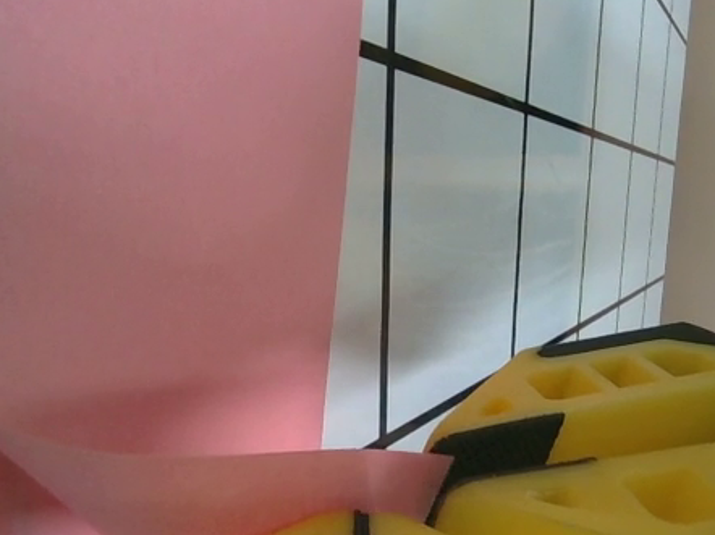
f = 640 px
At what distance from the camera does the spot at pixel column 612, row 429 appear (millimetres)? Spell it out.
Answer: One hundred three millimetres
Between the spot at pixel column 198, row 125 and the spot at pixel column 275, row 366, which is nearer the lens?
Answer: The spot at pixel column 198, row 125
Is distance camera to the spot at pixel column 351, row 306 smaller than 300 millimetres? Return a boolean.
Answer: True
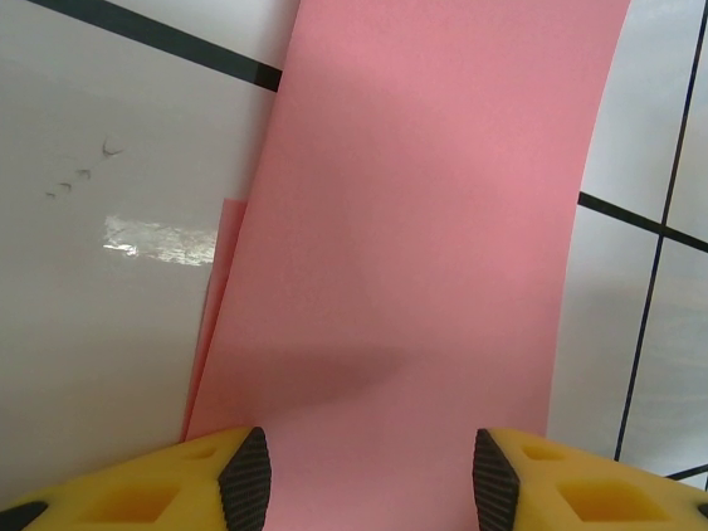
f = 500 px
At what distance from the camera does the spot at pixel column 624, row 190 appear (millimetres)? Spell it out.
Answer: One hundred fifty-nine millimetres
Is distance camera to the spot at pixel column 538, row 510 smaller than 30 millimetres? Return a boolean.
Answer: False
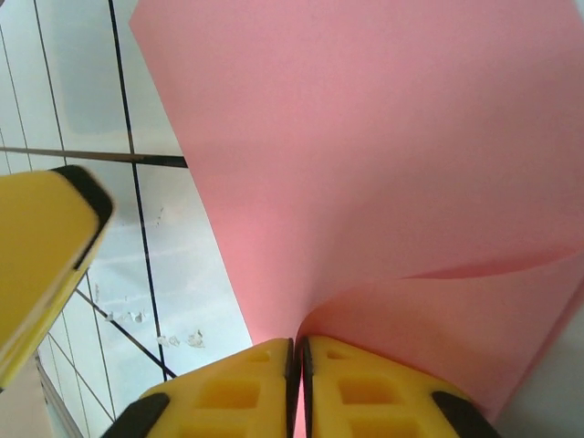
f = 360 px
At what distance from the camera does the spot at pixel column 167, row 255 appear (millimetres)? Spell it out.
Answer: One hundred forty-six millimetres
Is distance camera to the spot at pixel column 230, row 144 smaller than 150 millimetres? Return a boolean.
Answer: True
